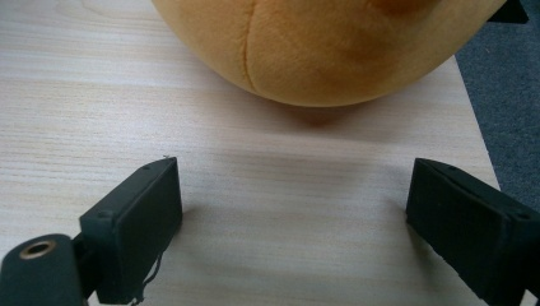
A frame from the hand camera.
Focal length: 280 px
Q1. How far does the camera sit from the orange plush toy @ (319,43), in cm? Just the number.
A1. 6.6

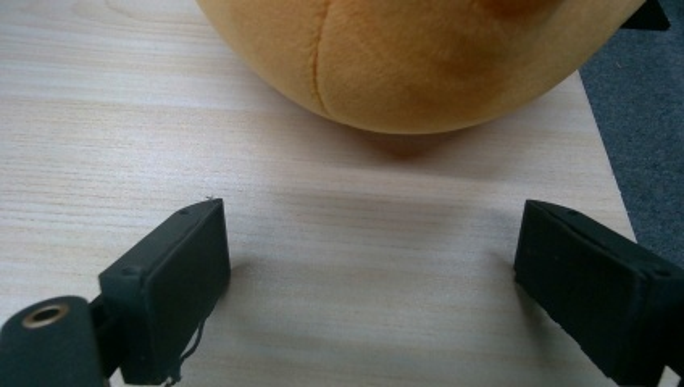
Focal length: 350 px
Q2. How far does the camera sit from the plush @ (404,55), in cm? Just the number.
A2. 6.8

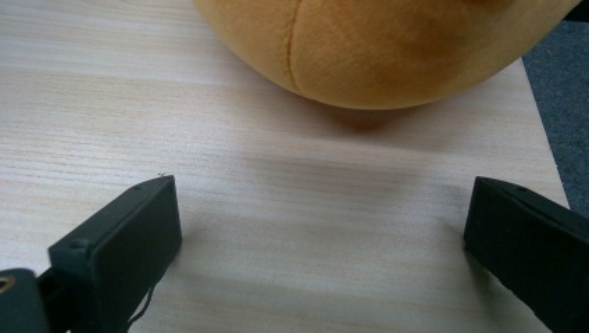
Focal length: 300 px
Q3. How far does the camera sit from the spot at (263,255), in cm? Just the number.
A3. 9.8

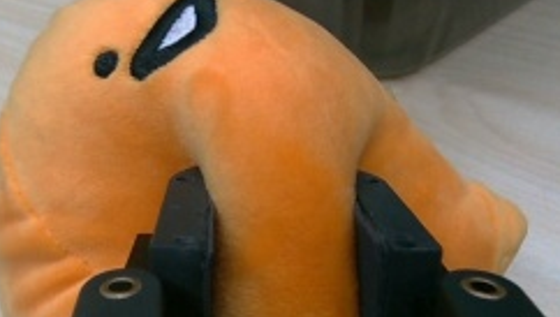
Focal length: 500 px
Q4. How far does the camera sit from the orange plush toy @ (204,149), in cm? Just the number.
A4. 8.8

